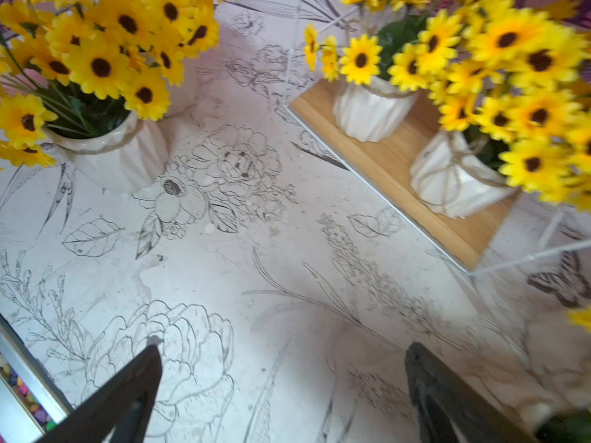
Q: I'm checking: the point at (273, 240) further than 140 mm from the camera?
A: yes
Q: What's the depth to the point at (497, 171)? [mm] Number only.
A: 236
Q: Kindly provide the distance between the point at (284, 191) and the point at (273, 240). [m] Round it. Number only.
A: 0.06
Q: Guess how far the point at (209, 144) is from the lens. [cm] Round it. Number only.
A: 31
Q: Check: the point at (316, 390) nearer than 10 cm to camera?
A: no
